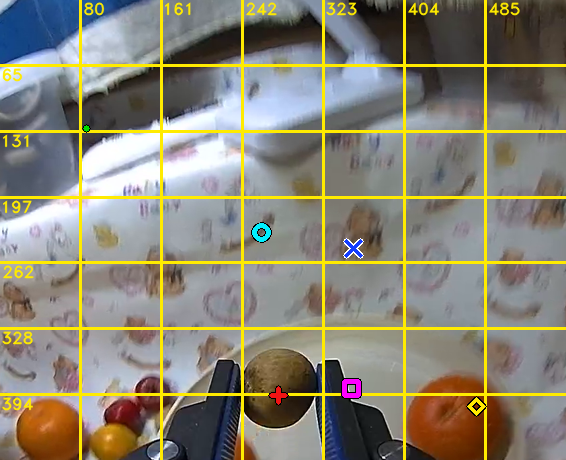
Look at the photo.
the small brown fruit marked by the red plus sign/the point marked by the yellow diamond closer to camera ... The small brown fruit marked by the red plus sign.
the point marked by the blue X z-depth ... 10.2 inches.
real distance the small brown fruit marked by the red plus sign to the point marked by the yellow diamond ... 4.4 inches.
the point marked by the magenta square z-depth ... 9.3 inches.
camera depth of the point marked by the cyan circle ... 10.1 inches.
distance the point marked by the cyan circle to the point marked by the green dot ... 8.4 inches.
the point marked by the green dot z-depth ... 13.6 inches.
